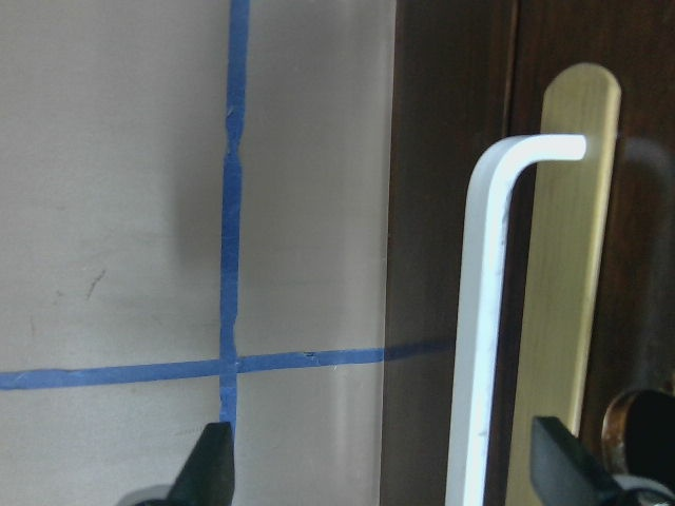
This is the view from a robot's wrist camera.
Give me the range from the camera to the white handle at <500, 166>. Give it in cm. Reply in plain English. Answer: It's roughly 14 centimeters from the lens.
Find the gripper-frame vertical offset from the pointing axis to the white handle at <500, 166>. Give it in cm. Reply in plain English. Answer: 8 centimeters up relative to the gripper axis.
Relative to my gripper, is the white handle at <500, 166> on the left or the right? Reply in plain English. Answer: Easy: right.
